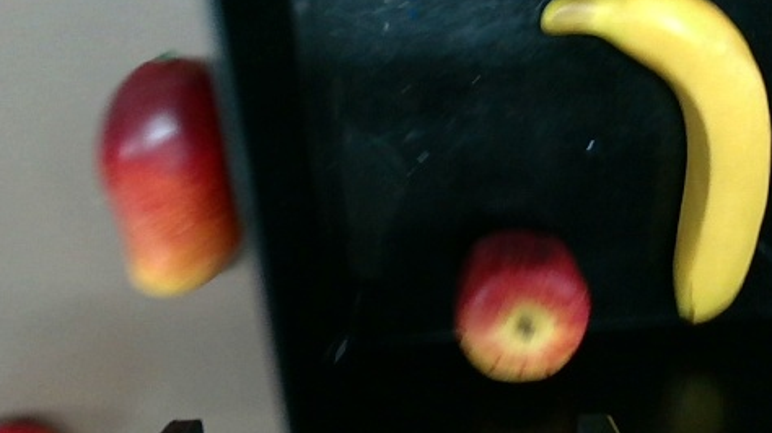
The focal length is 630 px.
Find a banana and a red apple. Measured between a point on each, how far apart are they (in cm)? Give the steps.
Banana: at (670, 30), depth ≈ 28.7 cm
Red apple: at (521, 306), depth ≈ 30.0 cm
Gap across the image ≈ 14.5 cm
Depth gap = 30.0 - 28.7 = 1.3 cm
Straight-line distance = sqrt(gap across the image^2 + depth gap^2) = sqrt(14.5^2 + 1.3^2) = 14.6 cm
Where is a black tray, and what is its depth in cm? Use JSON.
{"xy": [406, 113], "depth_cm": 33.5}
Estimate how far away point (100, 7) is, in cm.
31.2
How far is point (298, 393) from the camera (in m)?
0.293
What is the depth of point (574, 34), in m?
0.324
